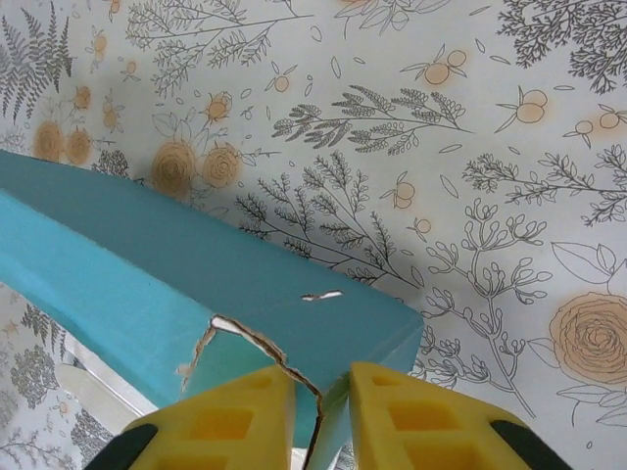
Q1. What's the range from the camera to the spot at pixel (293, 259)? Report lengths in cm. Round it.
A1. Depth: 20 cm.

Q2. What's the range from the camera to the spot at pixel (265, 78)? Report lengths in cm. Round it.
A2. Depth: 23 cm.

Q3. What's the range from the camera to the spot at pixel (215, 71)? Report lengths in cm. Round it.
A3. Depth: 25 cm.

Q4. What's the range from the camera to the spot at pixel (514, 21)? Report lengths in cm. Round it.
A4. Depth: 18 cm.

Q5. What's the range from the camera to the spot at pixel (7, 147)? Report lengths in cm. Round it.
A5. Depth: 35 cm.

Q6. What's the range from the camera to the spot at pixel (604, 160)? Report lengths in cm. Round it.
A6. Depth: 16 cm.

